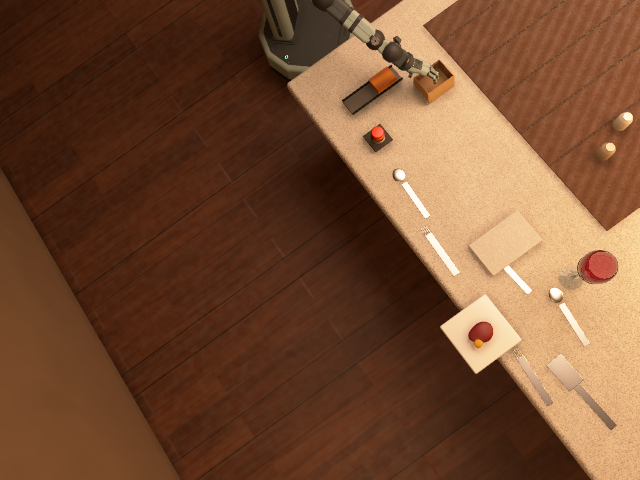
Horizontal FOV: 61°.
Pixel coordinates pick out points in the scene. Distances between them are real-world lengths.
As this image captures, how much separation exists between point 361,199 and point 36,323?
1649mm

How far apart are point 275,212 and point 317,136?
0.47 metres

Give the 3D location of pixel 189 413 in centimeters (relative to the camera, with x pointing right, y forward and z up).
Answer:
(-65.7, 273.7, -87.4)

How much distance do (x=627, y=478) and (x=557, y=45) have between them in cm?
154.8

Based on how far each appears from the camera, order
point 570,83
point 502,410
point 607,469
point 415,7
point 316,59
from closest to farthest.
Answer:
point 607,469 < point 570,83 < point 415,7 < point 502,410 < point 316,59

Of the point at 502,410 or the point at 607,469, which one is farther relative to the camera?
the point at 502,410

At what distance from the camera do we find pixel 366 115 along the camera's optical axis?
6.966 feet

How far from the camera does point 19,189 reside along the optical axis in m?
3.12

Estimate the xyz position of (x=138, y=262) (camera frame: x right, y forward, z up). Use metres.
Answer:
(-0.980, 2.934, -0.121)

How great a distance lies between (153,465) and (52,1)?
2.79m

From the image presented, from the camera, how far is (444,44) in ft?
7.00

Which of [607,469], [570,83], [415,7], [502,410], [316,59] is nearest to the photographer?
[607,469]

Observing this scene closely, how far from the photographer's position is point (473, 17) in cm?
213.9

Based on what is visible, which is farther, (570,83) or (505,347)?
(570,83)

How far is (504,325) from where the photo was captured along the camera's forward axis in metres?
1.88

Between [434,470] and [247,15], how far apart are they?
2.63 metres

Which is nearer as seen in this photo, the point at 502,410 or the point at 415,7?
the point at 415,7

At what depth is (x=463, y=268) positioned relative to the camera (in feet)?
6.43

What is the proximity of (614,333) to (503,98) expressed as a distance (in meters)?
0.93

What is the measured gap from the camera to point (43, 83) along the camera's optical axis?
3237mm

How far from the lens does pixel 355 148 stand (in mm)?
2102

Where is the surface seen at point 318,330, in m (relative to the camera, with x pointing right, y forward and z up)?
(-0.008, 2.737, -0.456)

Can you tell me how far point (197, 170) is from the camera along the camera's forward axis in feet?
9.83
